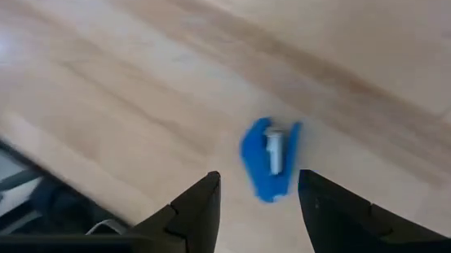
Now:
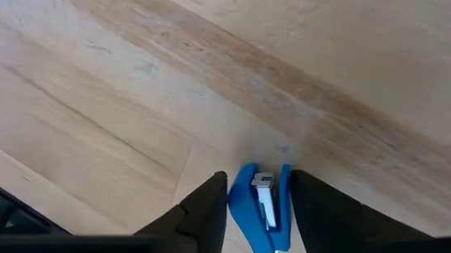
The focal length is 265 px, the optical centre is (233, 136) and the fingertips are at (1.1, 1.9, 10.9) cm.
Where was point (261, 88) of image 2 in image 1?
[280, 71]
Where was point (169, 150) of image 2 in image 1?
[199, 128]
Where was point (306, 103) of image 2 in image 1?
[318, 83]
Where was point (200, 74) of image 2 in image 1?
[228, 62]
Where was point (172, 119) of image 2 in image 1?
[203, 101]
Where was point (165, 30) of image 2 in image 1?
[200, 27]
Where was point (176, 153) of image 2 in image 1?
[206, 131]
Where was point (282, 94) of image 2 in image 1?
[298, 76]
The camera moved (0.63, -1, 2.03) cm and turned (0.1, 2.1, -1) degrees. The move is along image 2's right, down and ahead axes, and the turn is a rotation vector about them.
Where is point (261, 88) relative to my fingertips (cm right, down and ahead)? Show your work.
In image 1: (280, 71)
Lens distortion: small, but the shift is too small to rely on once the turn is undone
Depth by eye ≈ 9.2 cm
Right of the camera = (x - centre x) · depth / focal length = (261 - 233) · 9.2 / 265 = 1.0 cm
Down from the camera = (y - centre y) · depth / focal length = (88 - 136) · 9.2 / 265 = -1.7 cm
From the fingertips = (right, down, depth) - fingertips = (1.0, -1.7, 9.2) - (1.1, 1.9, 10.9) = (-0.1, -3.6, -1.7) cm
Would the fingertips close on that exact spot? no
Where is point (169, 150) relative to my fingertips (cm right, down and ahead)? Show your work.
In image 1: (199, 128)
Lens distortion: small
Corrected for the turn = (199, 128) rotated by (-0.1, -2.1, 1) degrees = (189, 128)
Parallax in y = 128 - 150 = -22 px
Pixels from centre = 128 - 136 = -8 px
Depth = (focal length · move down - pixels from centre · move ahead) / parallax = (265 · (-1) - (-8) · 2.03) / (-22) = (-265 - (-16.24)) / (-22) = -248.76 / (-22) = 11.3 cm
Right of the camera = (x - centre x) · depth / focal length = (169 - 233) · 11.3 / 265 = -2.7 cm
Down from the camera = (y - centre y) · depth / focal length = (150 - 136) · 11.3 / 265 = 0.6 cm
From the fingertips = (right, down, depth) - fingertips = (-2.7, 0.6, 11.3) - (1.1, 1.9, 10.9) = (-3.8, -1.3, 0.4) cm
Would the fingertips close on that exact spot? maybe
